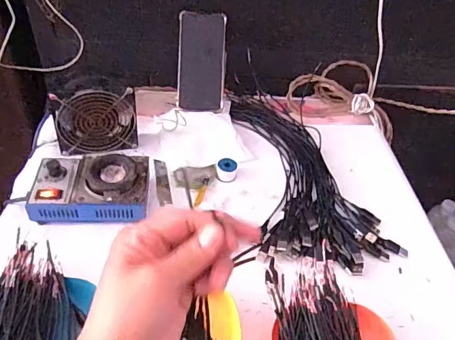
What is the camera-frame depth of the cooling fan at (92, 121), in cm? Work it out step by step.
Edges: (54, 121), (136, 121)
Actual size across the line of sight ~ 12.3 cm
Size in the image = 136 - 54 = 82 px
Focal length ~ 420 px
Distance = focal length * actual size / size in the image = 420 * 12.3 / 82 = 63.0 cm
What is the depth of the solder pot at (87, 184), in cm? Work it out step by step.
Edges: (28, 193), (148, 191)
Actual size across the line of sight ~ 16.2 cm
Size in the image = sqrt((148 - 28)**2 + (193 - 191)**2) = 120 px
Distance = focal length * actual size / size in the image = 420 * 16.2 / 120 = 56.7 cm
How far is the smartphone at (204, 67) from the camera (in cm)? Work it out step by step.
Edges: (203, 13), (200, 111)
Actual size across the line of sight ~ 16.7 cm
Size in the image = sqrt((203 - 200)**2 + (111 - 13)**2) = 98 px
Distance = focal length * actual size / size in the image = 420 * 16.7 / 98 = 71.6 cm
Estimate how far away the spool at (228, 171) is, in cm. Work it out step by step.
Edges: (226, 157), (226, 182)
Actual size across the line of sight ~ 3.8 cm
Size in the image = 182 - 157 = 25 px
Distance = focal length * actual size / size in the image = 420 * 3.8 / 25 = 63.8 cm
